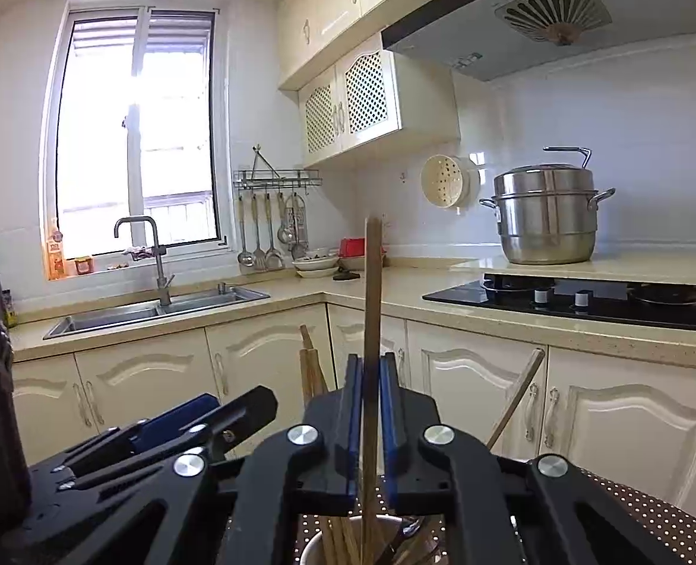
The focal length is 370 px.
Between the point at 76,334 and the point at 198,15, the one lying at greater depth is the point at 198,15.
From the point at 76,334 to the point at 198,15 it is 1.69 m.
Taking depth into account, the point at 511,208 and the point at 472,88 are 0.69 m apart.
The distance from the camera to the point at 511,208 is 0.81 m.
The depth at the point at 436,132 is 1.24 m.
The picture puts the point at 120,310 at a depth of 1.24 m.
